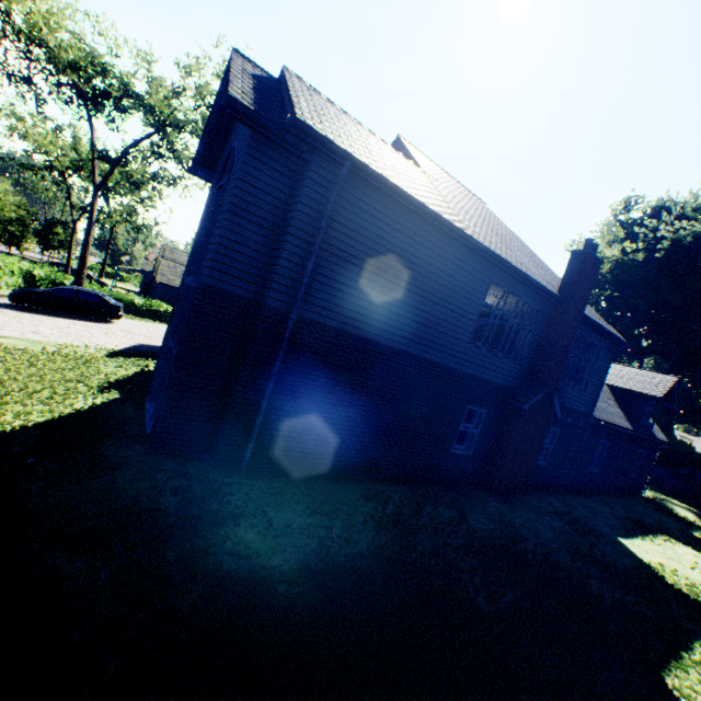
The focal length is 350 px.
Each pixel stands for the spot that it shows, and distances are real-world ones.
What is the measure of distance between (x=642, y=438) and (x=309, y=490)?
20648 mm

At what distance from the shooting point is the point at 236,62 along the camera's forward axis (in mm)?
7539

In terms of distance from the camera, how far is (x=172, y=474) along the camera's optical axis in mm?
6223

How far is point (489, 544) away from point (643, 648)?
2807mm

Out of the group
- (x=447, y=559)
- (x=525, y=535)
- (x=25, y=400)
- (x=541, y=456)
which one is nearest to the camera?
(x=447, y=559)

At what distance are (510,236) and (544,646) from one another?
44.6 feet

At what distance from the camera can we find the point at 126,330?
754 inches

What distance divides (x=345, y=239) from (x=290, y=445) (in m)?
4.83

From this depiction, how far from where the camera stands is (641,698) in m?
5.08

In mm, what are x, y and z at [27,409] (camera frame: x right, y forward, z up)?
(-7229, 7855, -1313)

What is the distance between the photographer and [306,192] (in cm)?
707

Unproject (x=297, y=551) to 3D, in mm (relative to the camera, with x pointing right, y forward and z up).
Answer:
(-870, 5738, -3291)

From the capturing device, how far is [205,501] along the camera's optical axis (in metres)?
5.87

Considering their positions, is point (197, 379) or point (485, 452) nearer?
point (197, 379)

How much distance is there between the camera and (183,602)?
427 centimetres

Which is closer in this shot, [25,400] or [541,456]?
[25,400]

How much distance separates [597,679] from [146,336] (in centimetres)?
2064

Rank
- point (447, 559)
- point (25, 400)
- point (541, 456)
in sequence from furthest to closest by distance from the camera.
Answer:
1. point (541, 456)
2. point (25, 400)
3. point (447, 559)

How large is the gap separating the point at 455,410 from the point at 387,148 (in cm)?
805

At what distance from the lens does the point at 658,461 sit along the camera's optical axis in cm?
2950

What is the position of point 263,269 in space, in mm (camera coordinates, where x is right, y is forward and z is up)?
(-1863, 7500, 1723)

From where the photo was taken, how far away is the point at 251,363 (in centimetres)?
724

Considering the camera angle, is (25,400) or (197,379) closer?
(197,379)
